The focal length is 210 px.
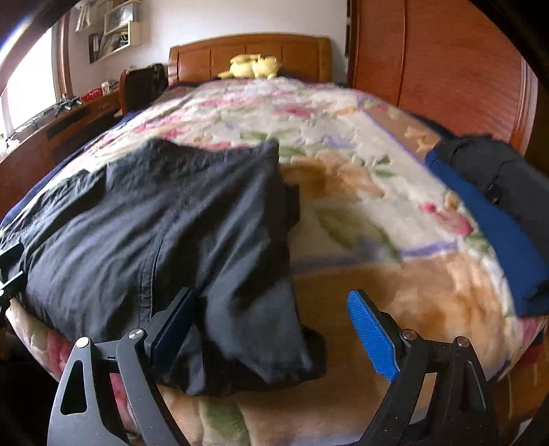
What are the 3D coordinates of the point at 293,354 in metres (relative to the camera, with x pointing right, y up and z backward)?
(0.012, -0.060, -0.093)

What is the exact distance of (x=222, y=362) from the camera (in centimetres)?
9.7

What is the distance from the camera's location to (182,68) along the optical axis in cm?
135.0

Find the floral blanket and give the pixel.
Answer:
[343, 192]

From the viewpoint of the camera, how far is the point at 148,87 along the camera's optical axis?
104.7 cm

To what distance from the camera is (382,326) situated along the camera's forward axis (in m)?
0.075

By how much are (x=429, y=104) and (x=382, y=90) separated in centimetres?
48.4

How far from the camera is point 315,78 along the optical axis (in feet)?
4.775

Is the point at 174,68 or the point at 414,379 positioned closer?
the point at 414,379

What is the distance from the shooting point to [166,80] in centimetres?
124.2

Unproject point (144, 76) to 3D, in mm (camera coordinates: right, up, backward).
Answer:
(-837, 1048, -939)

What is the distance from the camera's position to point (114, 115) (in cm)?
119.8

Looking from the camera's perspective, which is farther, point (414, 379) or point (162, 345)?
point (162, 345)

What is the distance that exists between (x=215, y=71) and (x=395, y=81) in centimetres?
144.0

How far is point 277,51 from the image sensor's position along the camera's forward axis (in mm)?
1314

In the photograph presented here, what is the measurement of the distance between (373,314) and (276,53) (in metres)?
1.997

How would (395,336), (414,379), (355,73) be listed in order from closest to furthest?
(414,379), (395,336), (355,73)

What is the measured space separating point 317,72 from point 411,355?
201.6 cm
